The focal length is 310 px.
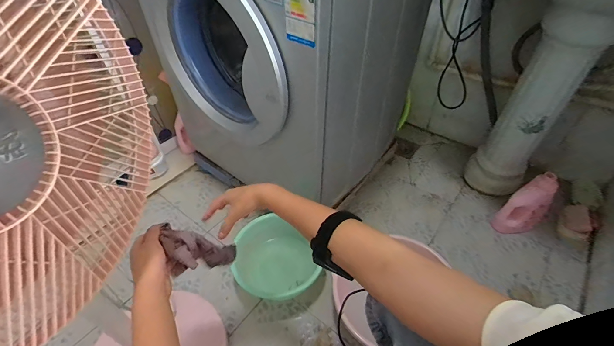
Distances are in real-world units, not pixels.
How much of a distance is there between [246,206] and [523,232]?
932 mm

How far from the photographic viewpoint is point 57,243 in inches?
11.29

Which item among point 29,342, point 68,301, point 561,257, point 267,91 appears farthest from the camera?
point 561,257

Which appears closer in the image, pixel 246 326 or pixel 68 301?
pixel 68 301

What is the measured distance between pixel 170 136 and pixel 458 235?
1.142 meters

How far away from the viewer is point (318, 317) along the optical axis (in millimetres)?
853

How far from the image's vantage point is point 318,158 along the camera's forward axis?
75.9 cm

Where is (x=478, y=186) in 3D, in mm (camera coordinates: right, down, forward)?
(612, 47, 1119)

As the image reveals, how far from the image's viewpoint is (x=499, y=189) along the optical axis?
1030mm

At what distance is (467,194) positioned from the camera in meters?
1.140

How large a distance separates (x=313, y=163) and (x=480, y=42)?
709mm

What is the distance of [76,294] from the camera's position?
1.015ft

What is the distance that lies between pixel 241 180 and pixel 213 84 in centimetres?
34.5

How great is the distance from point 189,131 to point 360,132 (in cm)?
62.7

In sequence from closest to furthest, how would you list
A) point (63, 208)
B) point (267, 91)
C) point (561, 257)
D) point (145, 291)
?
point (63, 208) → point (145, 291) → point (267, 91) → point (561, 257)

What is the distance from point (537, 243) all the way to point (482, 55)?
2.062 feet

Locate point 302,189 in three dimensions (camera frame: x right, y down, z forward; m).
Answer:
(-0.012, 0.047, 0.885)

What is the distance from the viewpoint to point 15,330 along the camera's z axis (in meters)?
0.261

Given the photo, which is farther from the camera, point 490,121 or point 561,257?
point 490,121

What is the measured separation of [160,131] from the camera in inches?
49.55

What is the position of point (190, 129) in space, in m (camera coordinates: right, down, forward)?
(-0.418, -0.157, 1.126)

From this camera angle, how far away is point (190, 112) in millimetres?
1073

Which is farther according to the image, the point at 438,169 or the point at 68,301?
the point at 438,169
